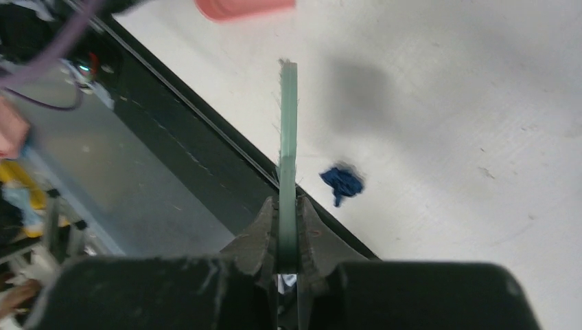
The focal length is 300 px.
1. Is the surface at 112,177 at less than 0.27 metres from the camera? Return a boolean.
False
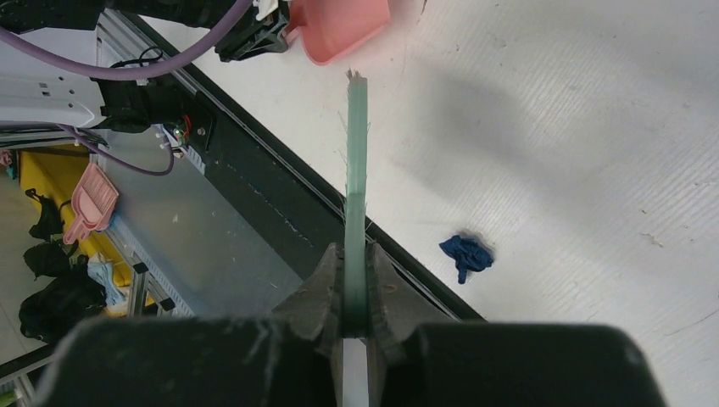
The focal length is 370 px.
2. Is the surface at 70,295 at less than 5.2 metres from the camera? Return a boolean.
True
